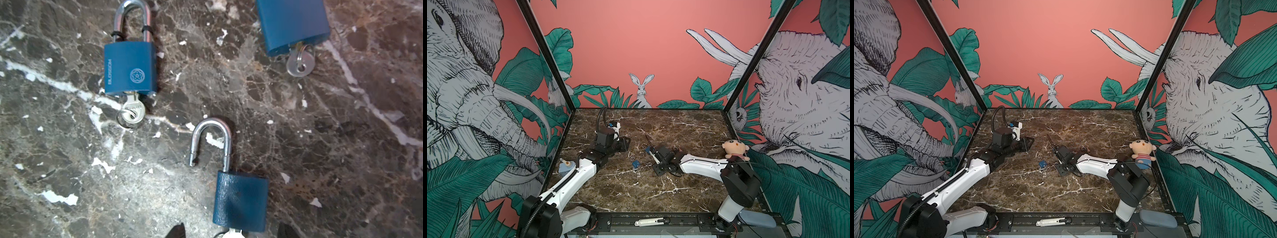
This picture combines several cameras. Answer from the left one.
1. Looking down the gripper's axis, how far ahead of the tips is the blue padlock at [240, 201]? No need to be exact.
3 cm
